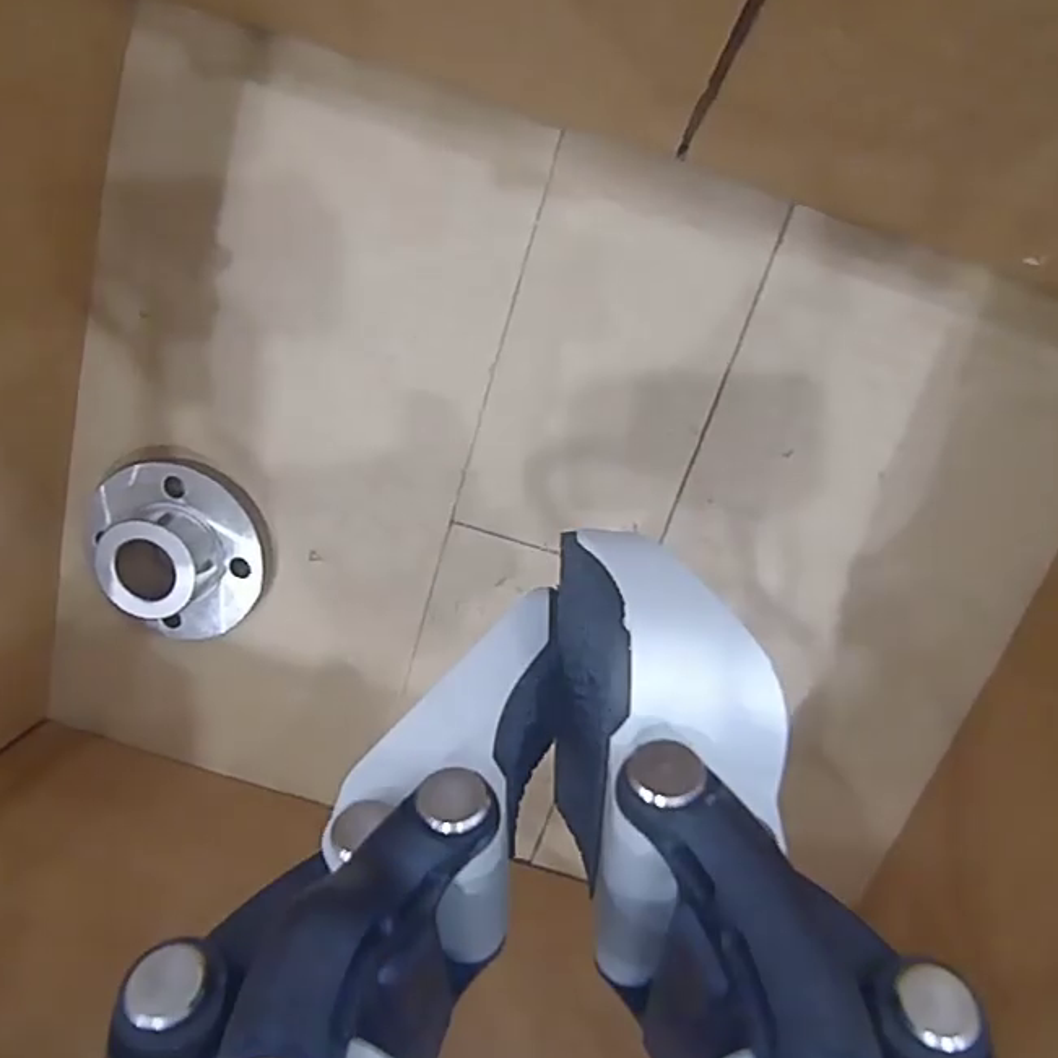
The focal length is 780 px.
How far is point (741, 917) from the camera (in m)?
0.075
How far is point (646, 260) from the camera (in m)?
0.210
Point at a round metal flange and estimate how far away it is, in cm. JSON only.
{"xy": [176, 537], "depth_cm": 22.4}
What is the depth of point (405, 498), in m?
0.235
